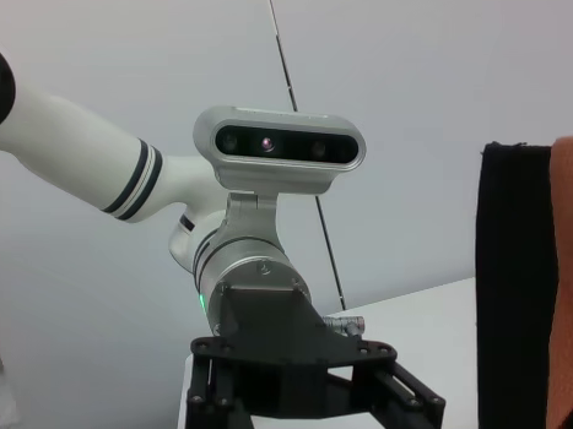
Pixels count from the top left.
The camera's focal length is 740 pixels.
How far does the camera sit from the point at <511, 283>? Roughly is fine.
Answer:
about 0.33 metres
How far does the camera sit from the point at <49, 304>? Roughly is fine.
Answer:
about 0.85 metres
How far does the camera sit from the point at <392, 341>? Roughly is fine.
Answer:
about 0.74 metres
